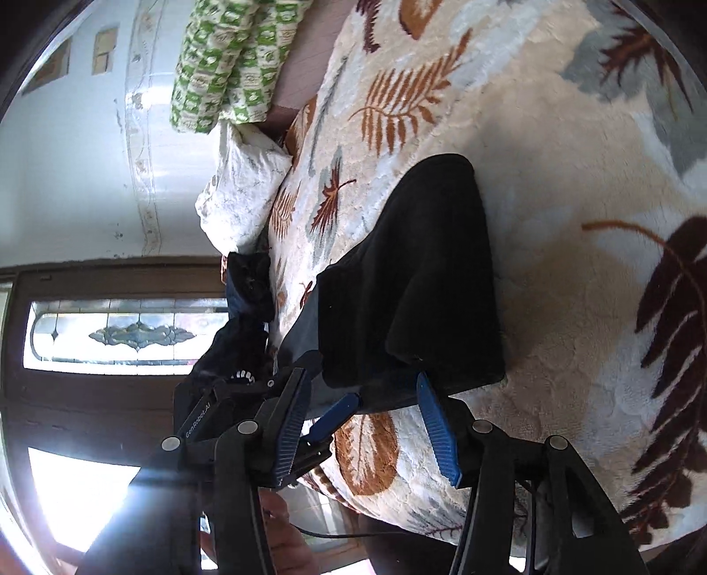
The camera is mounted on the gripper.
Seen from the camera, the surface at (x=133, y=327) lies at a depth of 94 cm.
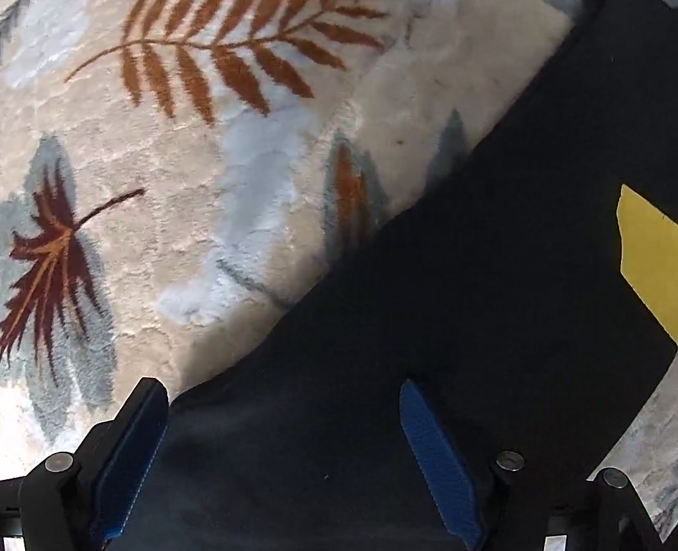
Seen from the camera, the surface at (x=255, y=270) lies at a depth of 17 cm.
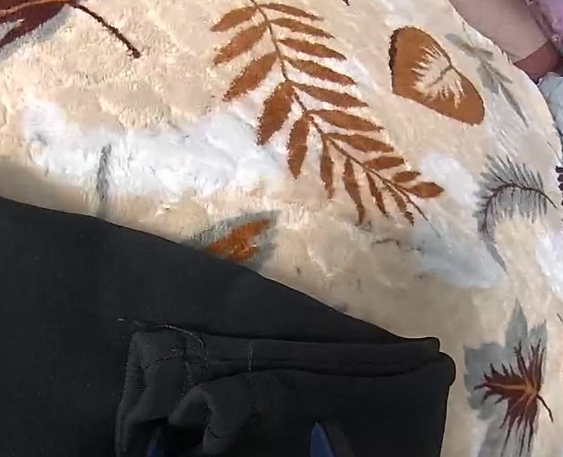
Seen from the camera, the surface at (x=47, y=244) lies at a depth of 10 cm.
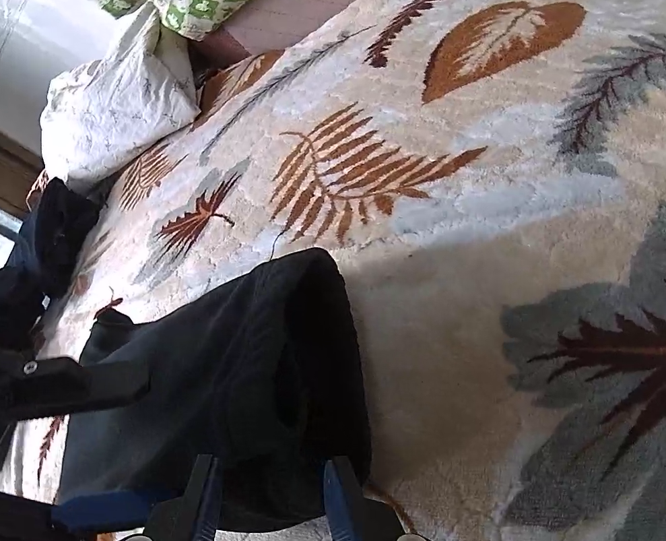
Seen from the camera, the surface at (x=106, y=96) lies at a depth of 55 cm.
